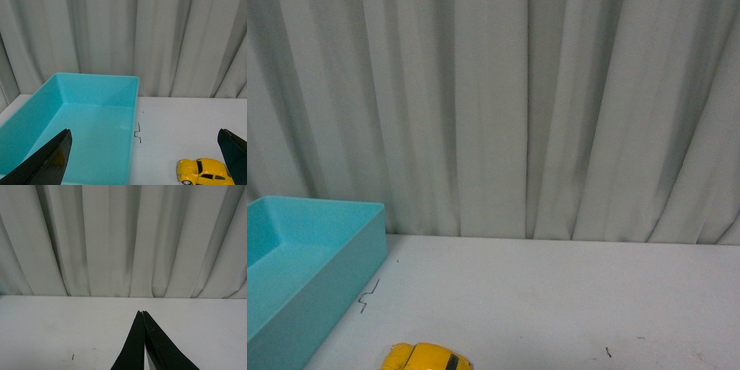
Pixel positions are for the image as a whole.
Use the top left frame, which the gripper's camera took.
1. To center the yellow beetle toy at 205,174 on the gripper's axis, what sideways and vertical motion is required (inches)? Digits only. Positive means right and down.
[+5.2, +8.6]
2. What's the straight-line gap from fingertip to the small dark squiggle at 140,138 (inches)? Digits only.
14.0
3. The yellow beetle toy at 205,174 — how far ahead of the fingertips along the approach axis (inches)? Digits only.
5.1
